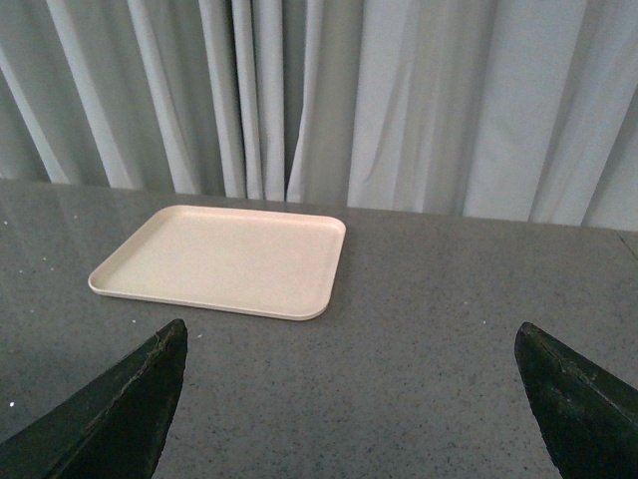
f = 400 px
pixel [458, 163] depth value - 624 millimeters.
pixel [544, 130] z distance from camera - 536 millimeters.
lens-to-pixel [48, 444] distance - 60 millimeters.
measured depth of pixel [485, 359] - 401 millimeters.
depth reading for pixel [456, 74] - 543 millimeters.
